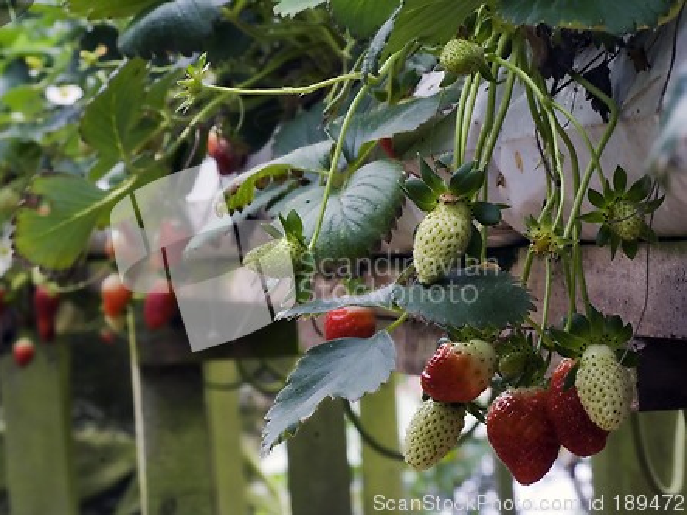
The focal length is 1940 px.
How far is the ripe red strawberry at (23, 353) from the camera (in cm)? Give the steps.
Edges: (24, 336), (24, 366)
Actual size ~ 3.2 cm
Apparent size = 366 - 336 = 30 px
Distance from the camera = focal length * actual size / apparent size = 1940 * 3.2 / 30 = 206.9 cm
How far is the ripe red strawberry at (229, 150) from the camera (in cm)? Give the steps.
Edges: (212, 127), (238, 171)
Actual size ~ 3.0 cm
Apparent size = sqrt((238 - 212)**2 + (171 - 127)**2) = 51 px
Distance from the camera = focal length * actual size / apparent size = 1940 * 3.0 / 51 = 114.1 cm
